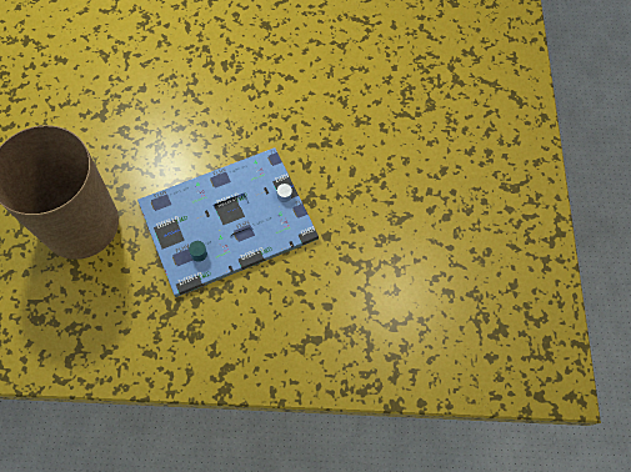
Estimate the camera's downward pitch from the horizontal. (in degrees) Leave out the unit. 68
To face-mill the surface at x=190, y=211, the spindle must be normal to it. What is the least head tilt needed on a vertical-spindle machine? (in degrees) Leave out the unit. 0
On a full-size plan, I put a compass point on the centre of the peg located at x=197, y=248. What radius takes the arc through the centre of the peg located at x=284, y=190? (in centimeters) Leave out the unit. 10.8
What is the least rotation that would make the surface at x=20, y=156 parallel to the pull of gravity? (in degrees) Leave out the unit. 1
